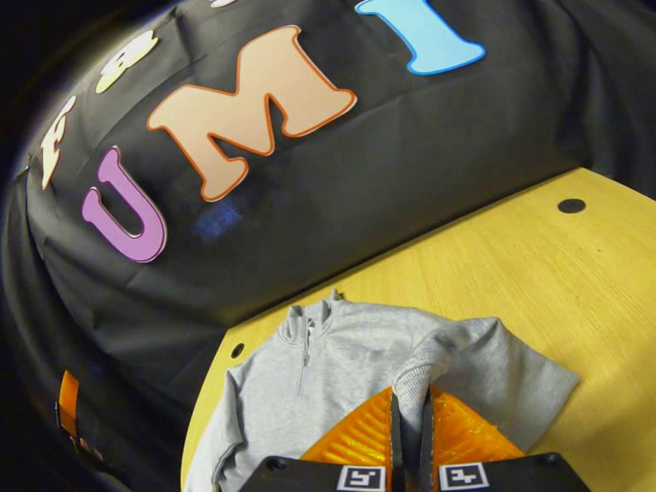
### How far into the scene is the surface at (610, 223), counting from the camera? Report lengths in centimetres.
26.5 centimetres

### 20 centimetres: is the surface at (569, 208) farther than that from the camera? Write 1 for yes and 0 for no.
1

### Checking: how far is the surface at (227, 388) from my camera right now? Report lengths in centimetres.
49.7 centimetres

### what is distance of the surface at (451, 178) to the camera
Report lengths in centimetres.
50.9 centimetres

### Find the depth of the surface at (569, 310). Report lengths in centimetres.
22.7 centimetres

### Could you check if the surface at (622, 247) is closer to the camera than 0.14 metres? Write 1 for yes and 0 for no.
0

